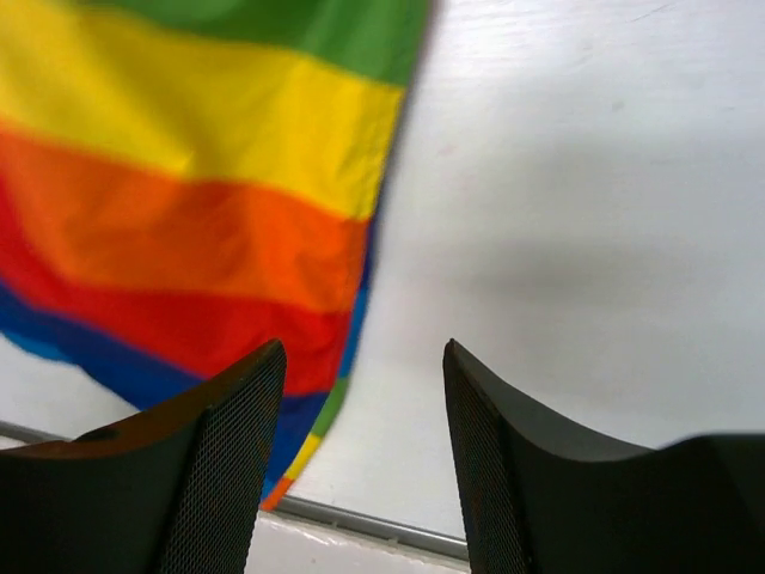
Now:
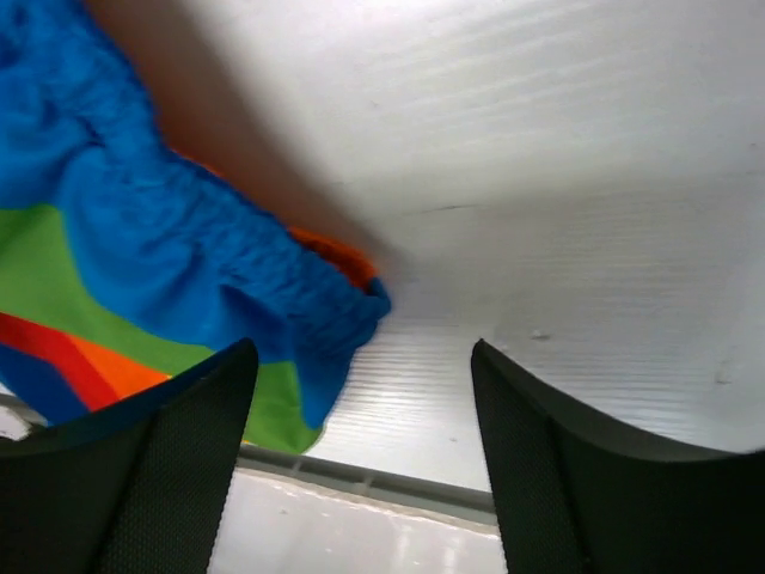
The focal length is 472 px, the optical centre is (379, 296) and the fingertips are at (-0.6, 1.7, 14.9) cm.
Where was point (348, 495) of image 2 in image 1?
[375, 545]
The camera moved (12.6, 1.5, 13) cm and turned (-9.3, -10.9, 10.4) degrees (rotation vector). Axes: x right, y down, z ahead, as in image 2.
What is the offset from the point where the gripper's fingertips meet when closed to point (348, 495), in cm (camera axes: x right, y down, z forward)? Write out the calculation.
In image 1: (375, 545)
Lens distortion: small
Without the rotation = (375, 545) rotated by (9.3, 10.9, -10.4) degrees = (499, 448)
Shift in x = 499 - 348 = 151 px
Pixels from centre = 499 - 379 = 120 px
Depth = (focal length × move right - pixels from centre × move ahead) / shift = (472 × 12.6 - 120 × 13) / 151 = (5947.2 - 1560) / 151 = 4387.2 / 151 = 29.1 cm
Right of the camera = (x - centre x) × depth / focal length = (348 - 379) × 29.1 / 472 = -1.9 cm
Down from the camera = (y - centre y) × depth / focal length = (495 - 296) × 29.1 / 472 = 12.3 cm
Offset = (right, down, depth) - fingertips = (-1.9, 12.3, 29.1) - (-0.6, 1.7, 14.9) = (-1.3, 10.6, 14.2) cm
Would closing now pinch that exact spot? no
